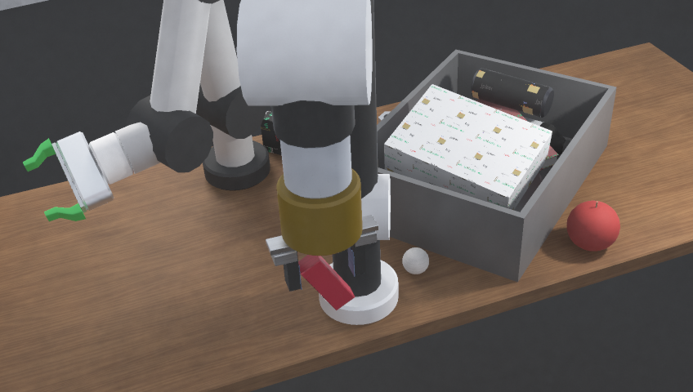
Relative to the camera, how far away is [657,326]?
226.9 cm

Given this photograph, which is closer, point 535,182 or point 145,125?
point 145,125

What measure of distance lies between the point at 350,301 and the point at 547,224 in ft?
1.119

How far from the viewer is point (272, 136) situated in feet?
5.012

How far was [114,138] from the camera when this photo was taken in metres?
1.219

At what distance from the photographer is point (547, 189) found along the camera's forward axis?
1.243 m

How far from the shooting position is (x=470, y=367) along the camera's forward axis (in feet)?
7.176

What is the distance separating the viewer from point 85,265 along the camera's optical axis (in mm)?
1331

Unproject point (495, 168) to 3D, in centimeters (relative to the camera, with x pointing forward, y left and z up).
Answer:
(127.3, -22.1, 4.1)

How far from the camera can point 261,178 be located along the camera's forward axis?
1.476m

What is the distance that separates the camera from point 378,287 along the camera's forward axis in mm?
1210

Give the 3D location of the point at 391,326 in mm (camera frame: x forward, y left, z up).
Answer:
(1198, -62, -182)

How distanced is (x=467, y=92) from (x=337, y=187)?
3.079 ft

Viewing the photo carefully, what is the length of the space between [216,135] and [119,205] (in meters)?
0.203

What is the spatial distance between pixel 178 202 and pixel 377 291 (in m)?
0.427

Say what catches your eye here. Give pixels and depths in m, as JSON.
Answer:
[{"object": "box", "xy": [467, 148], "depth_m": 1.301}, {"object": "block", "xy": [325, 281], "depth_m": 0.795}]

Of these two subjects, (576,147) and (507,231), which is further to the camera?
(576,147)

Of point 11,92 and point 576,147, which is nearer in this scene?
point 576,147
